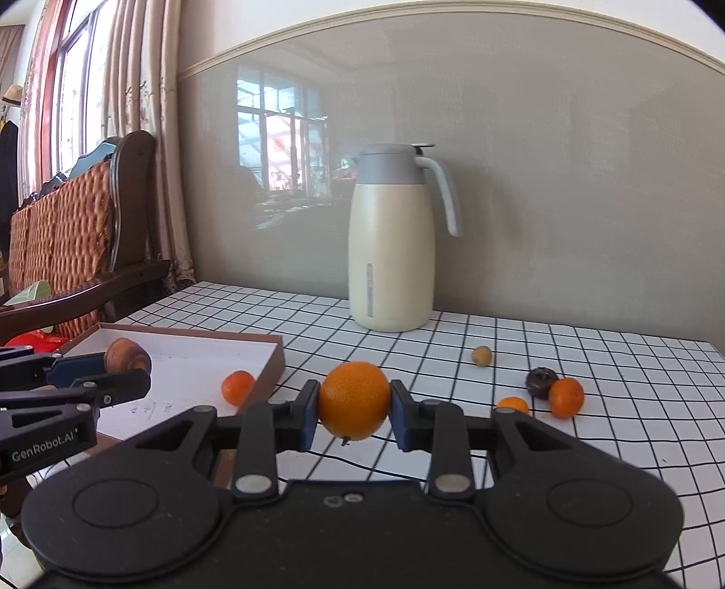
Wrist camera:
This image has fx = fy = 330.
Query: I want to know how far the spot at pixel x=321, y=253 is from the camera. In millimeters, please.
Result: Around 679 mm.
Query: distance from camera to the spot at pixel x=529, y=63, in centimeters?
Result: It's 39.9 cm away.
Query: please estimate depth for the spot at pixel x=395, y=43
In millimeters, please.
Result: Around 472 mm.
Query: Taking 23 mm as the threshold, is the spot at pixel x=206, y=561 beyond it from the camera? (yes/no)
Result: Yes
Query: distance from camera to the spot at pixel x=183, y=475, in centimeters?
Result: It's roughly 5.4 cm from the lens.
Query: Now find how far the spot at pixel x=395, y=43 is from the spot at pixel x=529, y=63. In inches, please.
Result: Roughly 9.5 in.
